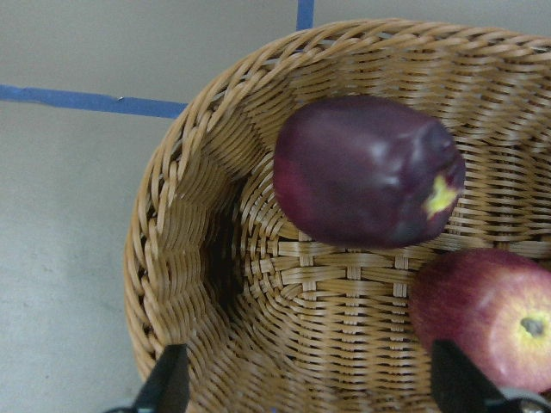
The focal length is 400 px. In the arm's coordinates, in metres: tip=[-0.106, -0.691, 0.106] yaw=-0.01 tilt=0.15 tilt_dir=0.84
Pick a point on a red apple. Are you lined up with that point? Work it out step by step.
Red apple: at (483, 298)
Spot straight below the gripper: (282, 300)
Gap right in the picture ≈ 0.092 m
Gap up in the picture ≈ 0.011 m
Picture right, in the arm's axes = (cos(yaw), sin(yaw)) = (cos(-0.01), sin(-0.01)) = (1.000, -0.010)
Picture up, in the arm's axes = (-sin(yaw), cos(yaw)) = (0.010, 1.000)
Move = gap right × picture right + gap up × picture up = 0.092 × (1.000, -0.010) + 0.011 × (0.010, 1.000) = (0.092, 0.010) m
Goal = tip + move = (-0.106, -0.691) + (0.092, 0.010) = (-0.014, -0.681) m
Distance to move = √(0.092² + 0.010²) = 0.093 m
Lined up (within 0.02 m)? 0.093 ≥ 0.02, so no
